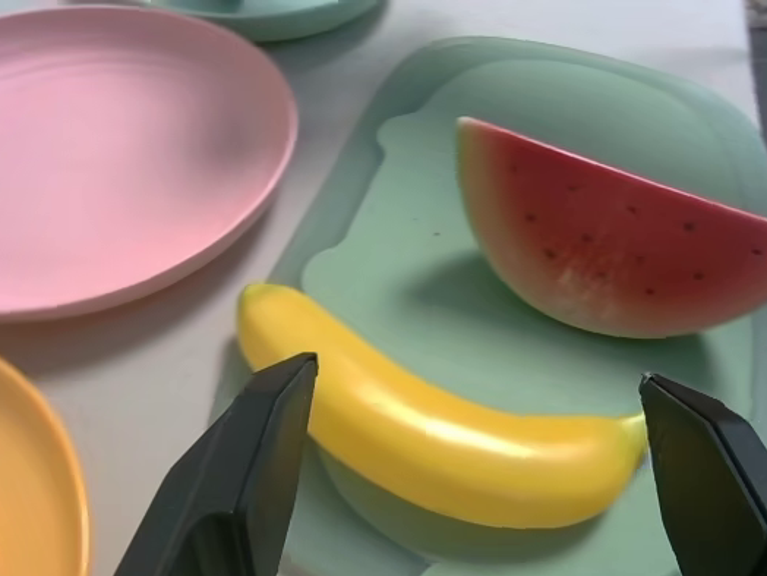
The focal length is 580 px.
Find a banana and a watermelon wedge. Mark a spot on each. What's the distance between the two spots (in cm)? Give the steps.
Banana: at (472, 462), depth ≈ 16.9 cm
Watermelon wedge: at (615, 252), depth ≈ 20.6 cm
Gap in the image plane ≈ 8.6 cm
Depth gap = 20.6 − 16.9 = 3.7 cm
Straight-line distance = √(gap in the image plane² + depth gap²) = √(8.6² + 3.7²) = 9.4 cm
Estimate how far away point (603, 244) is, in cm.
20.6
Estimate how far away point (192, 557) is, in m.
0.08
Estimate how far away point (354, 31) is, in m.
0.35
